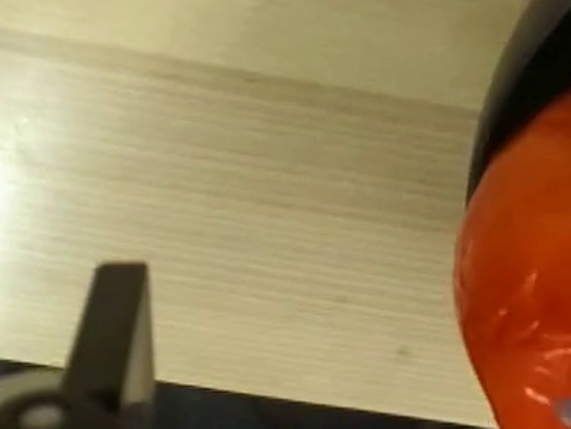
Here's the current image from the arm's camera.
Between the spot at pixel (400, 304) and the spot at pixel (43, 33), the object deeper in the scene is the spot at pixel (400, 304).
The z-distance from the camera to the spot at pixel (301, 177) is 32 centimetres.
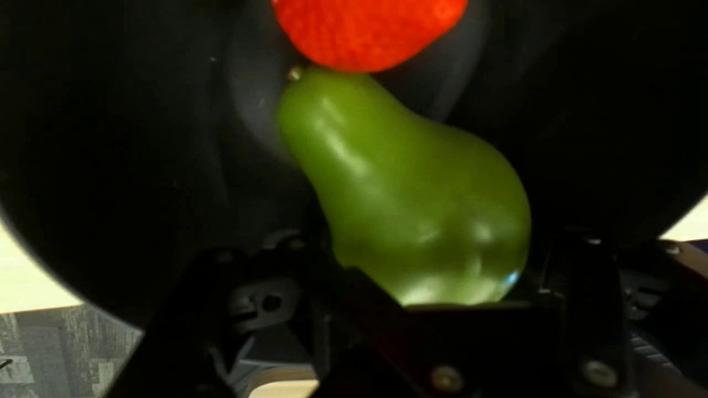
Between the spot at pixel (514, 120) and the spot at pixel (462, 186), the object deeper in the scene is the spot at pixel (514, 120).
The z-distance from the camera to the spot at pixel (314, 77) is 13 centimetres.
